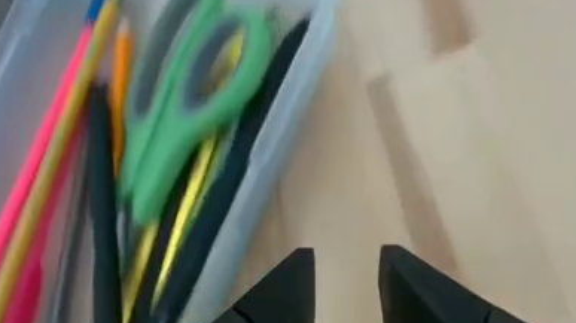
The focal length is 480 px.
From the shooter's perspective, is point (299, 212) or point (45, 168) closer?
point (299, 212)

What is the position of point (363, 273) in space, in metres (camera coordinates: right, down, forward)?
(0.029, 0.043, 0.180)

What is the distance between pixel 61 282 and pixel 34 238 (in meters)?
0.025

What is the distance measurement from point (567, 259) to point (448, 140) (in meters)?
0.059

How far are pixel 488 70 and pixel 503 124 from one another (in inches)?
0.86

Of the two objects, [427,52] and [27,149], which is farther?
[27,149]

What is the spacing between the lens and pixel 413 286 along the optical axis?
8.1 cm

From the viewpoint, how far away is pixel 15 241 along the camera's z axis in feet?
0.734

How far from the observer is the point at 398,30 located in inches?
7.72

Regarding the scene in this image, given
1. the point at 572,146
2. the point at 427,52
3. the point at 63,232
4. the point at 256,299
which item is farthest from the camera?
the point at 63,232

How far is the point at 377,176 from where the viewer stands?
0.186 metres

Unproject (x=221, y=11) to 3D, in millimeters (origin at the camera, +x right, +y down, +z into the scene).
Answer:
(-29, -65, 215)

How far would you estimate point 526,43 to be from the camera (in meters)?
0.180

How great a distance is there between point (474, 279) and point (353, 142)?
69 millimetres

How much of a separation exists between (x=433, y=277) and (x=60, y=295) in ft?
0.620

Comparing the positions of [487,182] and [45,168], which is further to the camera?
[45,168]

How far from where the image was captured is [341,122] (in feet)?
0.641

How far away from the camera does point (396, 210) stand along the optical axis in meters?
0.182

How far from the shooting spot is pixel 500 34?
0.183 meters

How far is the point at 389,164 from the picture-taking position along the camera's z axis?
186 mm

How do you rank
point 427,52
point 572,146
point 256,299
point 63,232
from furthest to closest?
point 63,232, point 427,52, point 572,146, point 256,299

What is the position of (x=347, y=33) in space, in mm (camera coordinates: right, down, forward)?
(25, -53, 202)

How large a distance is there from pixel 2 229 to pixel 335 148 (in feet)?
0.536
